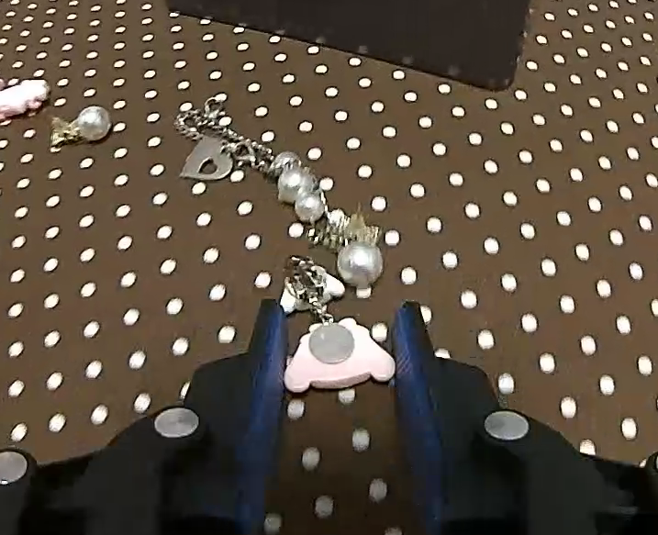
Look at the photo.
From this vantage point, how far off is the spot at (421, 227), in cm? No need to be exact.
Somewhere near 15 centimeters.

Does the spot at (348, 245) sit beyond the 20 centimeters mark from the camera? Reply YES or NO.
NO.

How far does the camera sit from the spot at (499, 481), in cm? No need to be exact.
That's 8 centimeters.

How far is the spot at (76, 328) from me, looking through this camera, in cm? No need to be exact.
It's 14 centimeters away.

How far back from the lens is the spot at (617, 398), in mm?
122 millimeters or so.

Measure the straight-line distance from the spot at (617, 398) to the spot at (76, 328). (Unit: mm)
Around 138 millimeters.

